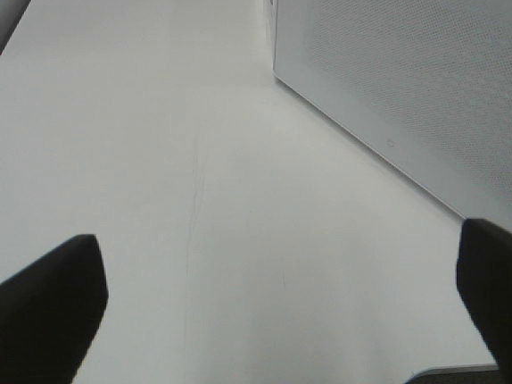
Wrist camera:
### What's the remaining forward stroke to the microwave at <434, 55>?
0.259 meters.

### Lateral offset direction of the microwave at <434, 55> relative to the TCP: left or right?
Right.

